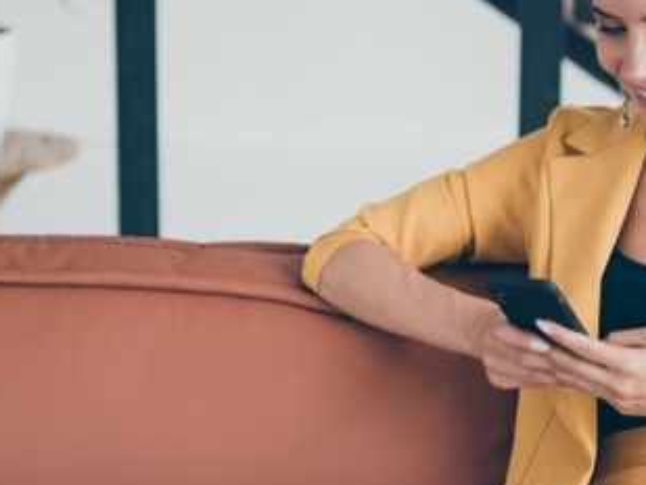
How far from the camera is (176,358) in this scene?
199 centimetres

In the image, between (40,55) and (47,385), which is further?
(40,55)

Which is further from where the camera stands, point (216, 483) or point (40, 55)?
point (40, 55)

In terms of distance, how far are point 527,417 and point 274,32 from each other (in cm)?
215

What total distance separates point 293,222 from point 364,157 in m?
0.21

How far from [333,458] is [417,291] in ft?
0.70

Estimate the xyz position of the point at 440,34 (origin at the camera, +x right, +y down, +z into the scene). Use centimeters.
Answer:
(25, -45, 385)

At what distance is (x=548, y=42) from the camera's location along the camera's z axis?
12.5ft

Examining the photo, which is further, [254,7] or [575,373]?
[254,7]

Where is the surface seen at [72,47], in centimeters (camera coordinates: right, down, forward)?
(-56, -43, 397)

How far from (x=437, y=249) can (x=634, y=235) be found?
0.24 m

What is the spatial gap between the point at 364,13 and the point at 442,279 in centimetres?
190

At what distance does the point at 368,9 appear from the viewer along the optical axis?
152 inches

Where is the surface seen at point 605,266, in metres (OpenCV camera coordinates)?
(0.30, 0.03, 1.87)

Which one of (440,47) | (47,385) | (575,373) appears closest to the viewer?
(575,373)

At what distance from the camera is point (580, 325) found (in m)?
1.66

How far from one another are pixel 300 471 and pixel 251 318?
181mm

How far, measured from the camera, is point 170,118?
157 inches

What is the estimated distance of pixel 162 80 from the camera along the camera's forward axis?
3.98m

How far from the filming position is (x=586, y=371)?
1671 mm

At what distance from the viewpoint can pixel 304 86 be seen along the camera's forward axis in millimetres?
3906

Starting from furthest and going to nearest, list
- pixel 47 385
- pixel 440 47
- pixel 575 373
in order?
pixel 440 47 → pixel 47 385 → pixel 575 373

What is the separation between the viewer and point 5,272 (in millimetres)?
2039
